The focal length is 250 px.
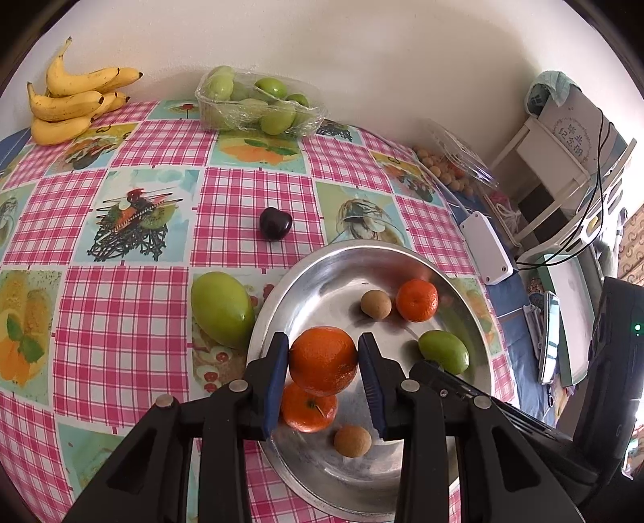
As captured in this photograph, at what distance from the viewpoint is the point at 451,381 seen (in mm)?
127

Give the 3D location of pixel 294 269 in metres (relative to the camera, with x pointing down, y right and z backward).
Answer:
(-0.005, -0.018, -0.171)

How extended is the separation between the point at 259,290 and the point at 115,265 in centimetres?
12.7

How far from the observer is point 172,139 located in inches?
9.22

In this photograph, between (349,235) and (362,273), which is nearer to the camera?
(362,273)

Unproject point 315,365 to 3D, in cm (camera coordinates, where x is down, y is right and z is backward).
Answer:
(4.0, -0.3, -10.7)

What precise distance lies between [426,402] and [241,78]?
406 millimetres

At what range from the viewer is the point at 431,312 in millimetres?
206

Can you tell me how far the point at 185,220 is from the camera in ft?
0.634

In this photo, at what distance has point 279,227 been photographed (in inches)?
7.98

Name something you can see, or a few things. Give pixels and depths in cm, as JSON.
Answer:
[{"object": "tangerine", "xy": [323, 360], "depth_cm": 10.7}]

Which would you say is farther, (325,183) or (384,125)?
(384,125)

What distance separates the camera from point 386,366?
90mm

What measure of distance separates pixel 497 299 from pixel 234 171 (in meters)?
0.409

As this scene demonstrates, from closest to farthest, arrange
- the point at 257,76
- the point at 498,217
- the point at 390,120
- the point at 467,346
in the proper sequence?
the point at 467,346 → the point at 257,76 → the point at 390,120 → the point at 498,217

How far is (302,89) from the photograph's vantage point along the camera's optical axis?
32.2cm

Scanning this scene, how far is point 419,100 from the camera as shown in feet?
1.221

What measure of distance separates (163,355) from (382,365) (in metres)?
0.142
